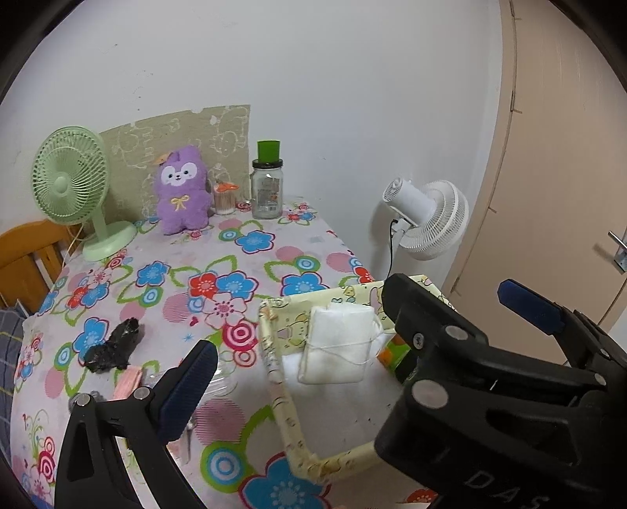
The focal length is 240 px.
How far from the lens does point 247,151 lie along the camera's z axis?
0.58 m

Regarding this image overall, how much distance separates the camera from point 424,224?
0.70m

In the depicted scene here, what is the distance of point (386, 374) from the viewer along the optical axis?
260mm

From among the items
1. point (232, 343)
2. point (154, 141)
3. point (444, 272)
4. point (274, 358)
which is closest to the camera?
point (274, 358)

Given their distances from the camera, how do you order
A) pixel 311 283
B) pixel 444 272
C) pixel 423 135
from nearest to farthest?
1. pixel 311 283
2. pixel 423 135
3. pixel 444 272

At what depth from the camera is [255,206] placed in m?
0.55

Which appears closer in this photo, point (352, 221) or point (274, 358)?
point (274, 358)

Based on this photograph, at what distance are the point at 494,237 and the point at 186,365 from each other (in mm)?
1243

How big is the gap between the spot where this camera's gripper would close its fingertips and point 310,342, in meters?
0.10

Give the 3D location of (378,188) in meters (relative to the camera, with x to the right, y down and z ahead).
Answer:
(0.221, -0.303, 0.799)

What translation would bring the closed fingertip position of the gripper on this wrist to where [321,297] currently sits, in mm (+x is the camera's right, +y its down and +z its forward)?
(6, -11, 102)

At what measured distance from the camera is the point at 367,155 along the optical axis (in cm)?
70.7

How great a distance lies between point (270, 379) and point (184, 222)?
1.544ft

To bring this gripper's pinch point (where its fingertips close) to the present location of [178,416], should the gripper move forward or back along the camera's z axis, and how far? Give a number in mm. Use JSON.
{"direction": "back", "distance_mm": 64}

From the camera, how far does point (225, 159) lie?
57.1 cm

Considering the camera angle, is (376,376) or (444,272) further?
(444,272)

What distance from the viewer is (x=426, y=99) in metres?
0.63

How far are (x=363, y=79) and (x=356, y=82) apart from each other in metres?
0.03

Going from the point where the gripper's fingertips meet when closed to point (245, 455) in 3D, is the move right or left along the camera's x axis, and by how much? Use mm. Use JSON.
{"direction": "left", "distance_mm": 69}

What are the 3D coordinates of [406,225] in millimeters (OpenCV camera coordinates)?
(294, -155, 736)

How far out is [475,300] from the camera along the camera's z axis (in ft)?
3.54

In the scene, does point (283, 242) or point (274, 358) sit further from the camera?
point (283, 242)

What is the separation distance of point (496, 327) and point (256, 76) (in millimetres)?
1406

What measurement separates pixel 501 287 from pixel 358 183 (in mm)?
703

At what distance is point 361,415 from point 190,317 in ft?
0.86

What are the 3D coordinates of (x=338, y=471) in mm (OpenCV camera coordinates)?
(14, 118, 107)

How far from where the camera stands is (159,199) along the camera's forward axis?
1.536 feet
